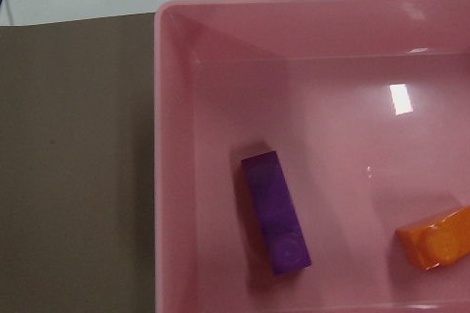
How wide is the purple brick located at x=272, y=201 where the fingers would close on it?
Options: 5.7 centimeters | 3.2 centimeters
3.2 centimeters
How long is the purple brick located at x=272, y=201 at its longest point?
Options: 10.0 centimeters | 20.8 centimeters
10.0 centimeters
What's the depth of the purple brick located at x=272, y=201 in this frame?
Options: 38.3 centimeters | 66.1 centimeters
38.3 centimeters
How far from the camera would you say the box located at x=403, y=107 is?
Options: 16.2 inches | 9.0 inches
16.2 inches
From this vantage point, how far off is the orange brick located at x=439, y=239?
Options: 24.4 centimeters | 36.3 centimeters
36.3 centimeters
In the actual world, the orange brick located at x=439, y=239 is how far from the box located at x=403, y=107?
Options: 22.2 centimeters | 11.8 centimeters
11.8 centimeters
